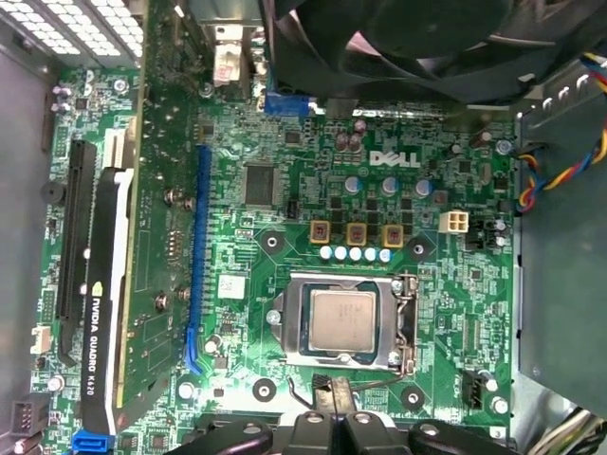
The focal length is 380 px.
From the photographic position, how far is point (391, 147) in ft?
0.647

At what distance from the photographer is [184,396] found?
0.186m

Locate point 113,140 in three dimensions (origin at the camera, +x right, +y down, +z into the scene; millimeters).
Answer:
(-93, -45, 182)

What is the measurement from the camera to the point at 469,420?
0.188 m

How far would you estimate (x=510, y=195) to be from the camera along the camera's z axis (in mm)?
195

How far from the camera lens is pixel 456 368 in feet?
0.624

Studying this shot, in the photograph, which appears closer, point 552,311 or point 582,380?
point 582,380

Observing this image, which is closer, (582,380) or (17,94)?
(582,380)

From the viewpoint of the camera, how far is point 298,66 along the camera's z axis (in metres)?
0.130

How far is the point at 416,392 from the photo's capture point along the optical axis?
189 millimetres

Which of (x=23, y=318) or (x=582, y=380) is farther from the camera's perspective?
(x=23, y=318)

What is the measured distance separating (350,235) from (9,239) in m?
0.165

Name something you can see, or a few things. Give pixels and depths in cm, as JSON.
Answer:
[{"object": "black fan", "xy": [407, 37], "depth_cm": 10.5}, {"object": "cpu", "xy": [341, 320], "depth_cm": 18.6}, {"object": "dark graphics card", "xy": [99, 313], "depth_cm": 12.2}, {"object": "thin lever", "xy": [381, 383], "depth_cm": 18.9}, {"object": "green motherboard", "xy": [284, 180], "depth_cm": 19.6}]

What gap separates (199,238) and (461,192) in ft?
0.447

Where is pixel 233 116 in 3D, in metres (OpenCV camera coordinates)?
(-0.037, -0.061, 0.198)

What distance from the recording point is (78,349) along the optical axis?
18.9 cm

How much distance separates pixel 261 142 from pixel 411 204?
8.4cm

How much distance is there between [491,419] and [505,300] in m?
0.060
